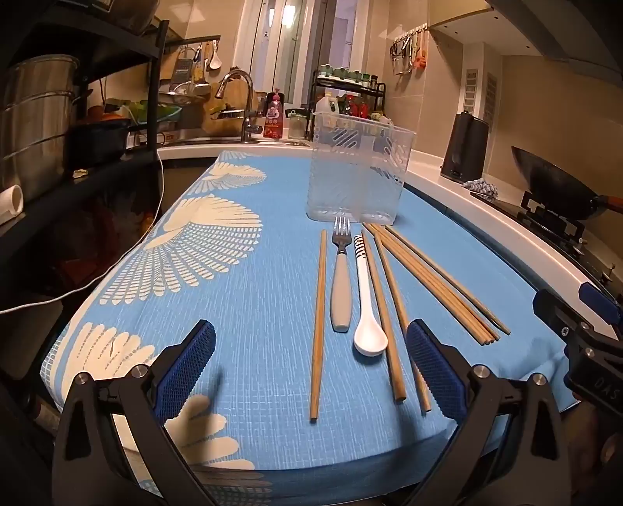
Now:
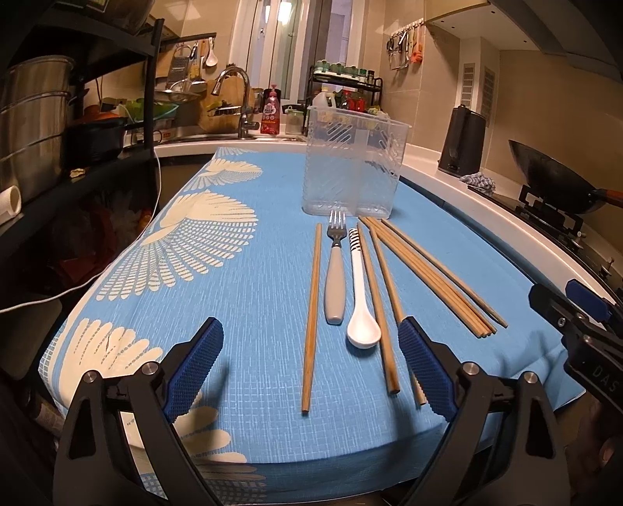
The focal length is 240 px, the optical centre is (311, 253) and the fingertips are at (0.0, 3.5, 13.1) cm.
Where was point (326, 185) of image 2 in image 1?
[331, 191]
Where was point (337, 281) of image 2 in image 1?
[343, 288]
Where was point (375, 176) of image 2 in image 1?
[380, 182]
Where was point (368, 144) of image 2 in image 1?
[373, 150]
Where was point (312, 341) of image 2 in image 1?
[319, 349]
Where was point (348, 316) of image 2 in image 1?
[354, 324]
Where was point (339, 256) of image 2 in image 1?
[345, 263]
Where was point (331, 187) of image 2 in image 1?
[337, 193]
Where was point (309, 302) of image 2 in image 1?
[316, 309]
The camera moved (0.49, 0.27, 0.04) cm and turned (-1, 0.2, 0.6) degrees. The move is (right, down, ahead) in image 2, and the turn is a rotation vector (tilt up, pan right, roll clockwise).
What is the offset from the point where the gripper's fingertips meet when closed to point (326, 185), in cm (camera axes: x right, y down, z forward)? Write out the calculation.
Match in image 1: (331, 191)
Lens distortion: small
With the camera's turn undone = (331, 191) rotated by (1, -0.2, -0.6) degrees = (330, 186)
Parallax in x = 330 − 326 = 4 px, too small to triangulate
Depth by eye ≈ 32.7 cm
Right of the camera ≈ 2.0 cm
Down from the camera ≈ -9.5 cm
From the fingertips = (right, down, depth) − fingertips = (2.0, -9.5, 32.7) − (0.0, 3.5, 13.1) = (2.0, -13.0, 19.6) cm
Between the fingers? no
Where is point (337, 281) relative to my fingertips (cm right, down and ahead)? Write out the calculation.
Match in image 1: (343, 288)
Lens distortion: small
With the camera's turn undone = (343, 288) rotated by (1, -0.2, -0.6) degrees = (342, 283)
Parallax in x = 342 − 337 = 5 px, too small to triangulate
Depth by eye ≈ 19.8 cm
Right of the camera = (x − centre x) × depth ÷ focal length = (337 − 311) × 19.8 ÷ 240 = 2.1 cm
Down from the camera = (y − centre y) × depth ÷ focal length = (281 − 253) × 19.8 ÷ 240 = 2.3 cm
From the fingertips = (right, down, depth) − fingertips = (2.1, 2.3, 19.8) − (0.0, 3.5, 13.1) = (2.1, -1.2, 6.7) cm
Between the fingers? no
